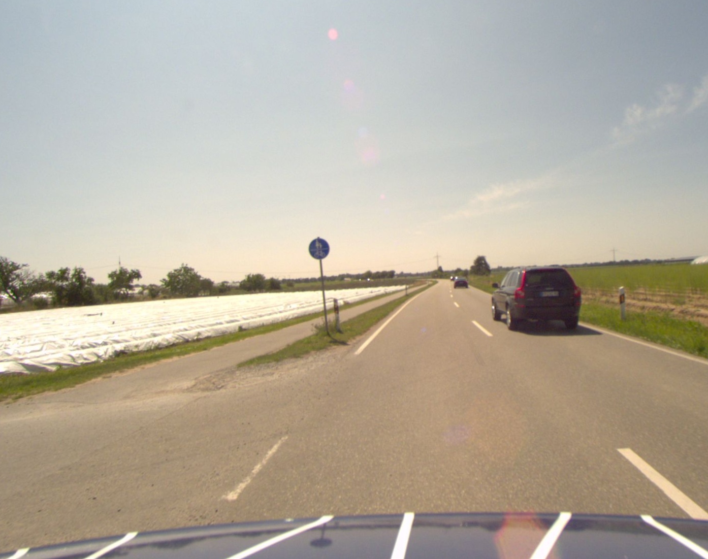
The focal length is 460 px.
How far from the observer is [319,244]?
42.6 ft

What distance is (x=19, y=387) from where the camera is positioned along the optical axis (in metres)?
10.6

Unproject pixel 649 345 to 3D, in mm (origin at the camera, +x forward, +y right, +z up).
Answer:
(9229, 6423, -1423)

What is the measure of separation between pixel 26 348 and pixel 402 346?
16.5 meters

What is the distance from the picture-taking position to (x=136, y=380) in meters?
10.2

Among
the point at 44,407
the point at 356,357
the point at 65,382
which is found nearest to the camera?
the point at 44,407

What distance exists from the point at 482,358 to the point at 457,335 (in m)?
3.53

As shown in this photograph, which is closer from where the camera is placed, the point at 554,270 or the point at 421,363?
the point at 421,363

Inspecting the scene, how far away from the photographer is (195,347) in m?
17.2

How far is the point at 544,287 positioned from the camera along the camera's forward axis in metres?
9.51

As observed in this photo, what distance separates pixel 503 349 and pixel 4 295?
84.8 metres

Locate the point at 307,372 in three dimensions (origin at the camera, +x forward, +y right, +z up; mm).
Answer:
(9075, -813, -1784)

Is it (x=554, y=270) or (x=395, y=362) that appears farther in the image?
(x=554, y=270)

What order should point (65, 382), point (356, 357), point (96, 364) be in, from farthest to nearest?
point (96, 364)
point (65, 382)
point (356, 357)

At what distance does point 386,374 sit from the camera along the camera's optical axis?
26.3ft

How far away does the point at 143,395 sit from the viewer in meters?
8.37

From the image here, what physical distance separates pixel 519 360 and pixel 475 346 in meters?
2.12

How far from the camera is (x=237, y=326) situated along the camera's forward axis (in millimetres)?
23641

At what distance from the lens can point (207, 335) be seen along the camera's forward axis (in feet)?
68.5

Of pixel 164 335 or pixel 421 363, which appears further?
pixel 164 335

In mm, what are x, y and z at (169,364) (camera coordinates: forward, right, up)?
(12338, -4528, -2144)

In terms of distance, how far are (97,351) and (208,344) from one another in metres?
4.05

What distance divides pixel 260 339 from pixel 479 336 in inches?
309
